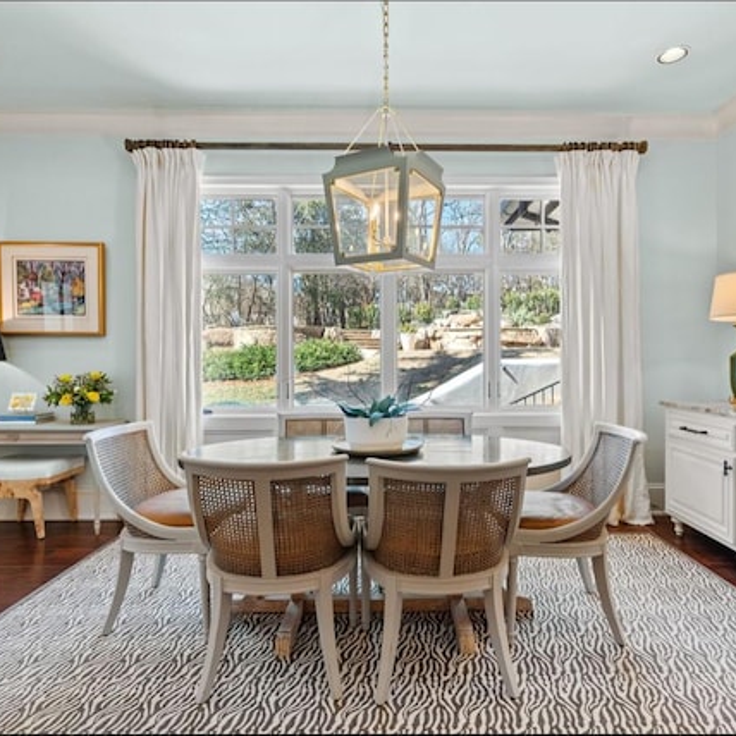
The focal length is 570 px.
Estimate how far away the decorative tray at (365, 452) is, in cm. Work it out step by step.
Opposite edges: (333, 452), (423, 446)
Actual size ~ 37.4 cm
Size in the image = sqrt((423 - 333)**2 + (452 - 446)**2) = 90 px
Depth = focal length * actual size / size in the image = 570 * 37.4 / 90 = 236.9 cm
